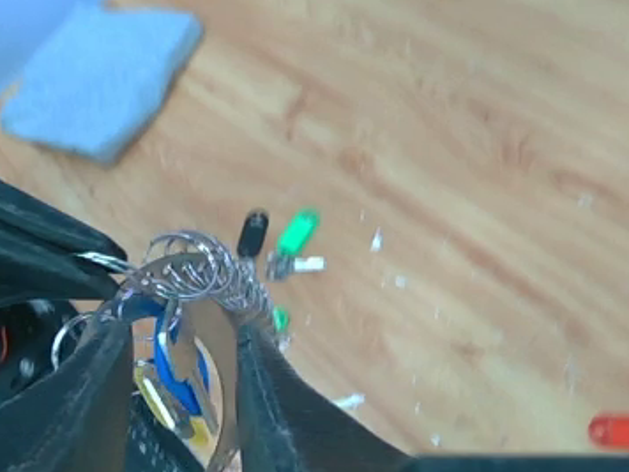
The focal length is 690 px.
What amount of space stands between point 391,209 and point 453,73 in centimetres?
14.9

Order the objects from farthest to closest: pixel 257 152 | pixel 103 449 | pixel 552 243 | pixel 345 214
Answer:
pixel 257 152
pixel 345 214
pixel 552 243
pixel 103 449

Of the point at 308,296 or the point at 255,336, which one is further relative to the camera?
the point at 308,296

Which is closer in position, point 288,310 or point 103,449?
point 103,449

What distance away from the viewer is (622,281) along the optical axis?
20.83 inches

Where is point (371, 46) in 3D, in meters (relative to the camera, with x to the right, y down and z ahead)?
(0.053, -0.183, 0.685)

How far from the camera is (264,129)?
666mm

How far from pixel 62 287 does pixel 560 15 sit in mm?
595

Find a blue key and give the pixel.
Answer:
(163, 363)

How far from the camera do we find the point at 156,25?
0.74m

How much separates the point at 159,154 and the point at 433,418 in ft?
1.20

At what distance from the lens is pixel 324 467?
7.4cm

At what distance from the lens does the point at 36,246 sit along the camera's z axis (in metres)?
0.16

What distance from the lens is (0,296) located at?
0.612ft

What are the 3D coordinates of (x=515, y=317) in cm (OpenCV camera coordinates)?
(14.6, 6.0, 53.3)

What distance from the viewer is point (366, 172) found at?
2.029 feet

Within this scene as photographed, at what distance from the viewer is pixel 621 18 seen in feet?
2.09

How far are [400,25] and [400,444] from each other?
0.40 m
